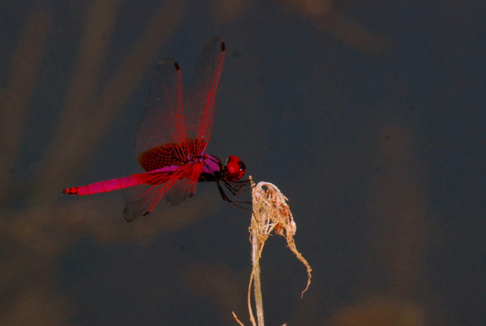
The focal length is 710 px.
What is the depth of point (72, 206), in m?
0.149
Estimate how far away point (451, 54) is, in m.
0.146
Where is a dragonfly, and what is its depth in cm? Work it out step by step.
Location: (176, 141)
Opposite edges: (131, 221), (220, 39)
Span in pixels = √((220 − 131)² + (221 − 39)²) = 203 px
Real span ≈ 3.5 cm
Depth = focal length × real span / span in pixels = 710 × 3.5 / 203 = 12.2 cm
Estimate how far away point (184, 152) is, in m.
0.123
